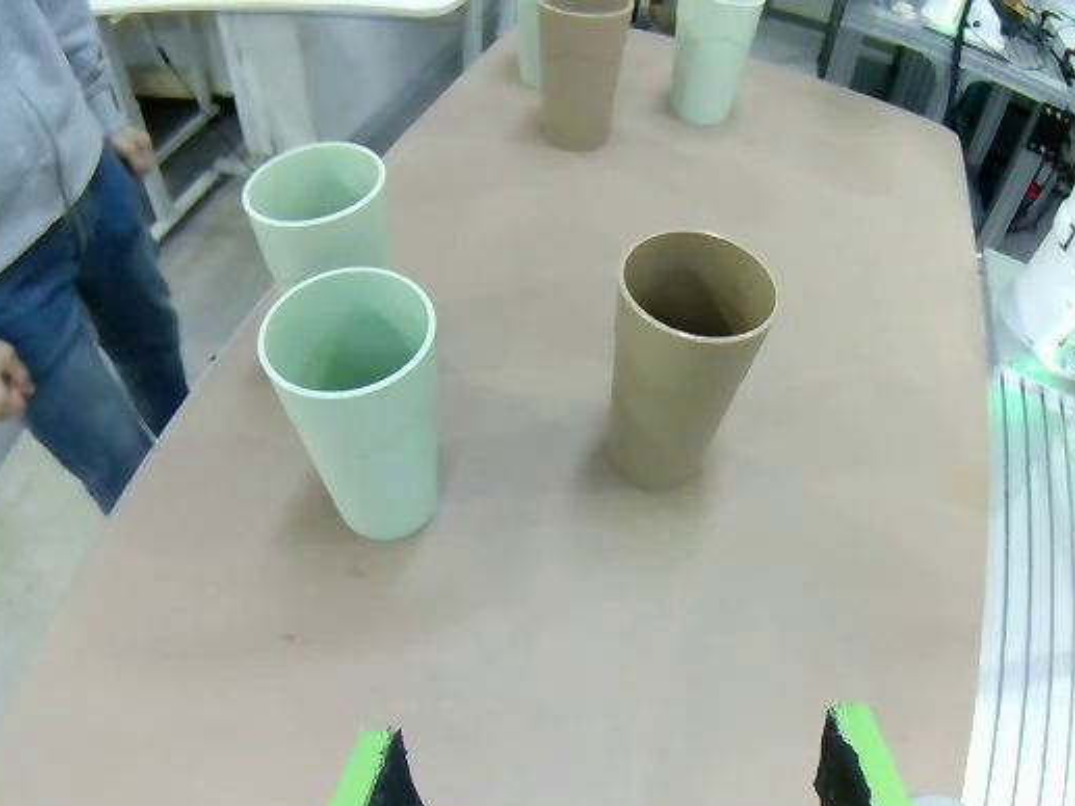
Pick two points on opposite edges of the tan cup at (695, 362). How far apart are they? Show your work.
True size: about 7.4 cm
Opposite edges: (616, 357), (748, 366)
Apparent size = sqrt((748 - 616)^2 + (366 - 357)^2) = 132 px
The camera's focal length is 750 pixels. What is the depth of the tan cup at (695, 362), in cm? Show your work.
Depth = focal length * true size / apparent size = 750 * 7.4 / 132 = 42.0 cm
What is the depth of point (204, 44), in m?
2.084
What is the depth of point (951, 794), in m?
0.401
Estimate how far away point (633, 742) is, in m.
0.419
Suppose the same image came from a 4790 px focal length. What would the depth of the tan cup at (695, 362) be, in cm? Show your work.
Depth = focal length * true size / apparent size = 4790 * 7.4 / 132 = 268.5 cm
